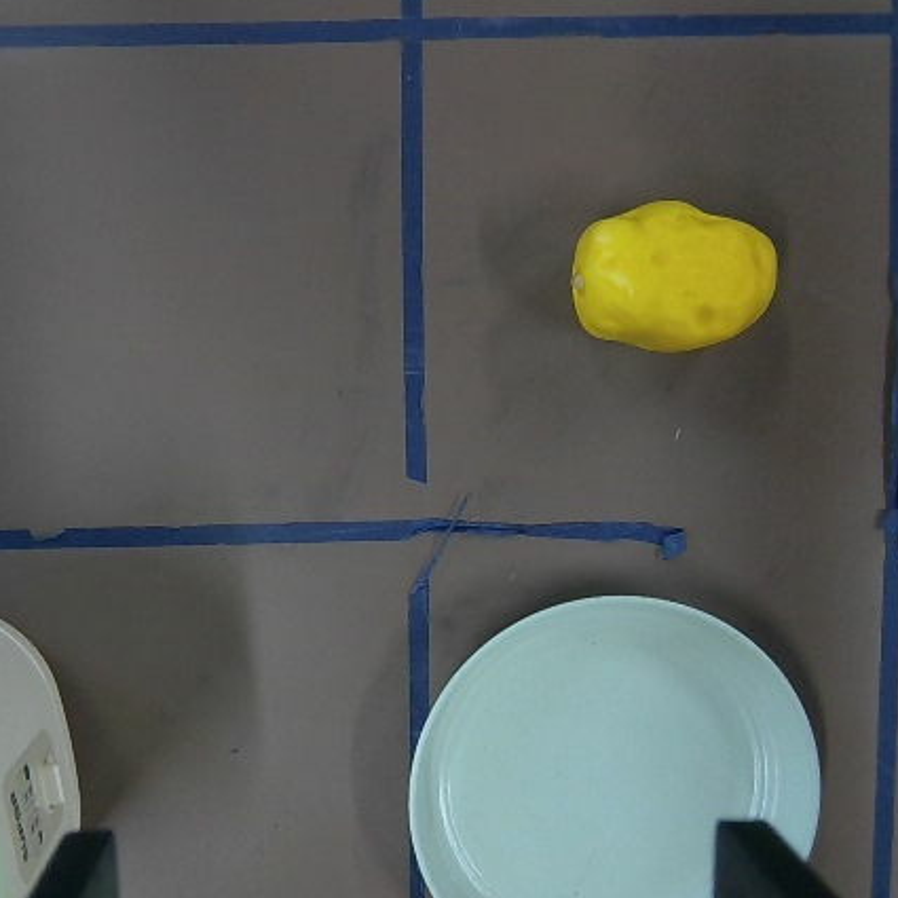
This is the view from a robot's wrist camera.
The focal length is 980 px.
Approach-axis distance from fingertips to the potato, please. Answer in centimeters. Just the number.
27.1
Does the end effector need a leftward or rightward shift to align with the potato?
right
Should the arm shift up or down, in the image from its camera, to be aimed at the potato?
up
